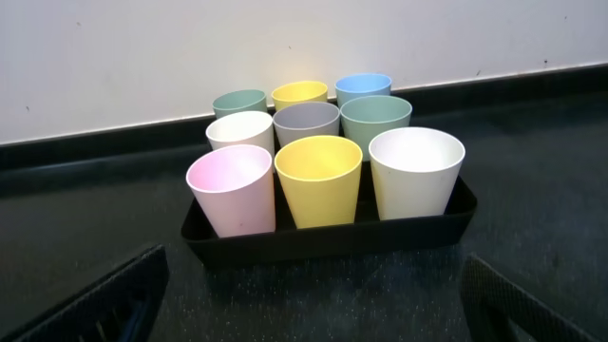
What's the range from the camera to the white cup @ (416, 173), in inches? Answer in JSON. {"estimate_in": 9.2}
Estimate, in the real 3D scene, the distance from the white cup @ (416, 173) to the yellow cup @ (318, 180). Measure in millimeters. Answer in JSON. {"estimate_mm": 74}
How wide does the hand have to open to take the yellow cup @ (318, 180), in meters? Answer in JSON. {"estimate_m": 0.065}
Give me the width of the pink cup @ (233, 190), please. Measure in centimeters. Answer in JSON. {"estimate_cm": 6.7}
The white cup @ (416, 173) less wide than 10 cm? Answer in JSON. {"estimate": true}
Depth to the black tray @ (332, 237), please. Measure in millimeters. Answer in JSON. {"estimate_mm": 264}
